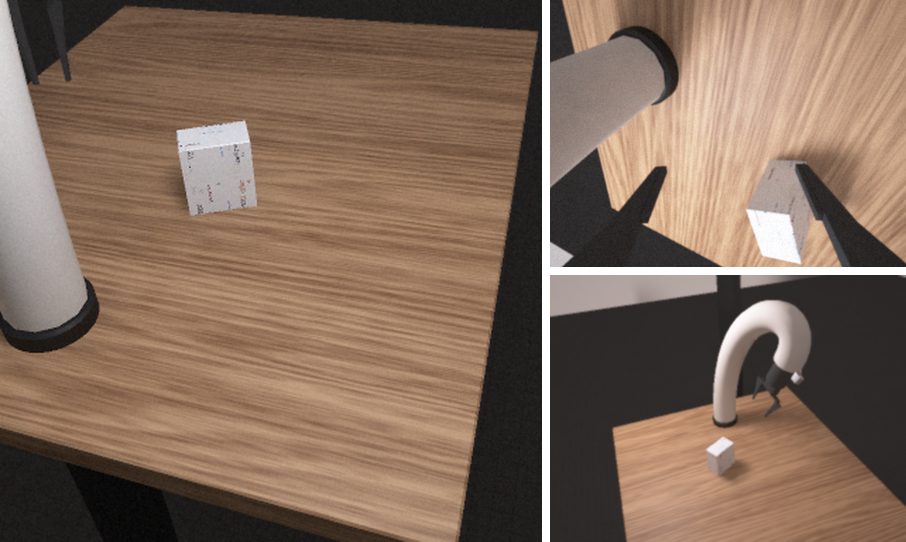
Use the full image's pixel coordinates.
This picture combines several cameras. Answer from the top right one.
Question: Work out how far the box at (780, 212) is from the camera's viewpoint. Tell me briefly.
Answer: Somewhere near 23.8 centimetres.

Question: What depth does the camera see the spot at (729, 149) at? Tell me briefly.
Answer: Approximately 33.3 centimetres.

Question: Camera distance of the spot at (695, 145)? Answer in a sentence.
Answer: It's about 35.6 centimetres away.

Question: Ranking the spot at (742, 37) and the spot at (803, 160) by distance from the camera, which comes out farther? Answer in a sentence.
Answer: The spot at (803, 160) is farther.

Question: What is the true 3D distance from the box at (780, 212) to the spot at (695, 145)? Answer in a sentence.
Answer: It comes to 16.1 centimetres.

